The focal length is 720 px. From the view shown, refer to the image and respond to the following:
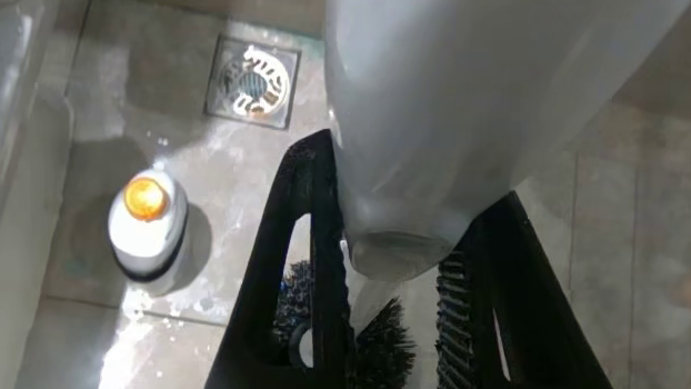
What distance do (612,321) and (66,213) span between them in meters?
0.646

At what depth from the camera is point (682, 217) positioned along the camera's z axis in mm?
938

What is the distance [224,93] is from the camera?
86.4 centimetres

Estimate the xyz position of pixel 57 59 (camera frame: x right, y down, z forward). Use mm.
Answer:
(-340, -160, 836)

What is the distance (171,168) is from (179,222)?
0.825 ft

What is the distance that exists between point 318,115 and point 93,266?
31.6 centimetres

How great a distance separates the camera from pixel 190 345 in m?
0.769

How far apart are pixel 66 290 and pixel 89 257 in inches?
1.68

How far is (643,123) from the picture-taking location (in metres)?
0.973

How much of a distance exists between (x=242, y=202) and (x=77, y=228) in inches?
7.26

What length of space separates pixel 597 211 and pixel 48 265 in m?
0.655

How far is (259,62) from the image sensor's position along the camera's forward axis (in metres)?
0.885

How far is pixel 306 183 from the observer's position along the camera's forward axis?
114mm

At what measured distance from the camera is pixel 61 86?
0.827 metres

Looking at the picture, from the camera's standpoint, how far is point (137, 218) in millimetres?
536

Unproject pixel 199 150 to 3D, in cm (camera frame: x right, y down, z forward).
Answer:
(-17.1, -5.3, 83.7)

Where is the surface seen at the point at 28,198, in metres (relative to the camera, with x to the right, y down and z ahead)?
(-0.297, 0.003, 0.663)

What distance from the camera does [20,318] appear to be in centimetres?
68.8
